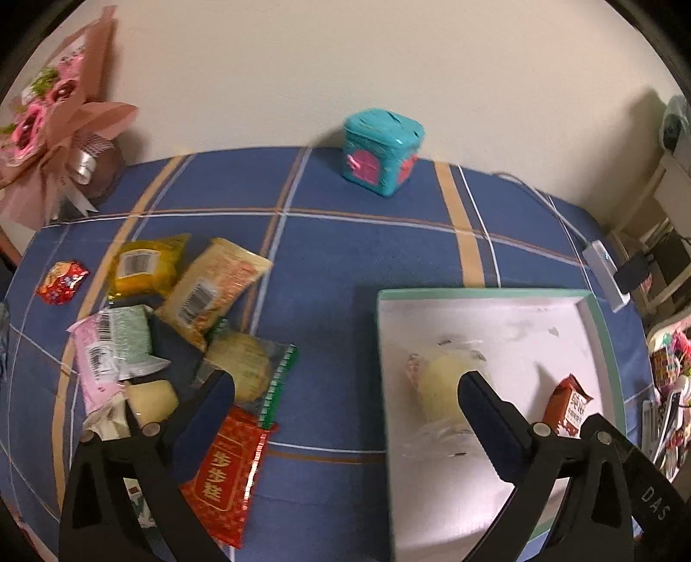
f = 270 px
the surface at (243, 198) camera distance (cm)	29
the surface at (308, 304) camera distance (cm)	23
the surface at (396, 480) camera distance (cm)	16
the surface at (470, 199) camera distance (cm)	32
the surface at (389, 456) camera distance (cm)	16
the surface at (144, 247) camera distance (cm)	19
